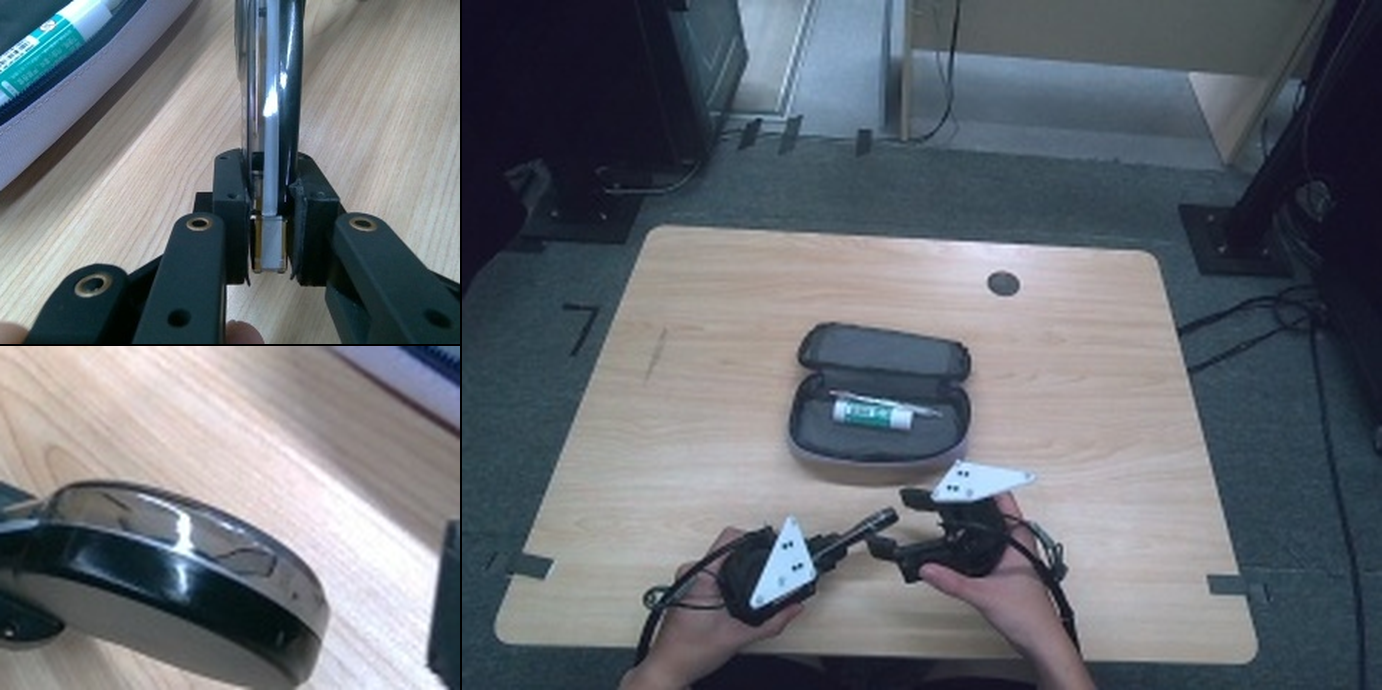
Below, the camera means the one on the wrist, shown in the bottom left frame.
Check: pixel <410, 405> nearer than 13 cm to camera? Write 1 for yes and 0 for no.
0
Check: the disc at <172, 579> nearer than 6 cm to camera? Write 1 for yes and 0 for no.
0
Check: pixel <416, 646> nearer than 34 cm to camera? Write 1 for yes and 0 for no.
1
Check: pixel <185, 392> nearer than 13 cm to camera? Write 1 for yes and 0 for no.
0
Check: pixel <62, 675> nearer than 30 cm to camera? Write 1 for yes and 0 for no.
1
Check: pixel <346, 608> nearer than 38 cm to camera? Write 1 for yes and 0 for no.
1
